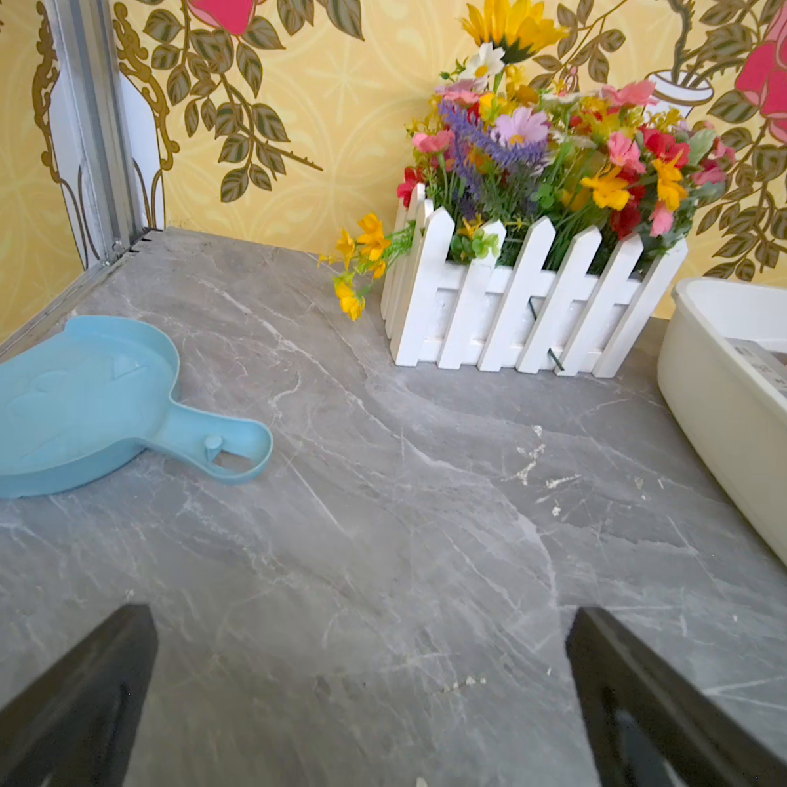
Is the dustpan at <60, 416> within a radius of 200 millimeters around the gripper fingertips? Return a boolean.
false
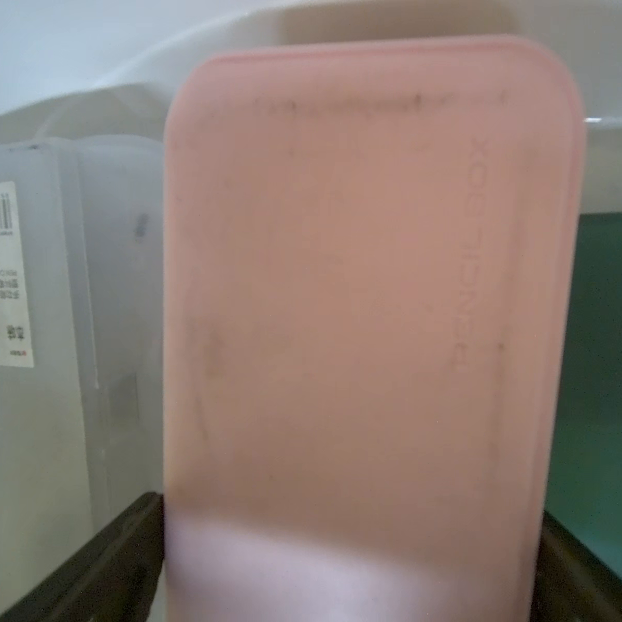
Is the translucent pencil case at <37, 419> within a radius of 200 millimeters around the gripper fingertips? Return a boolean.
true
